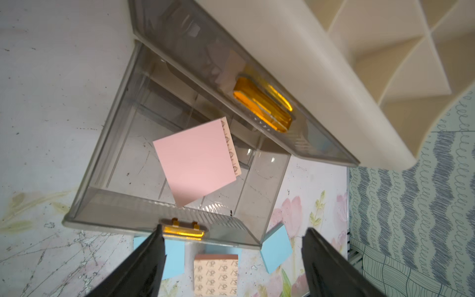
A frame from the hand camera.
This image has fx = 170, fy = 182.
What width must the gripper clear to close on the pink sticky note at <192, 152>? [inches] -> 2.9 inches
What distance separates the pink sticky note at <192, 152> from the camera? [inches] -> 7.3 inches
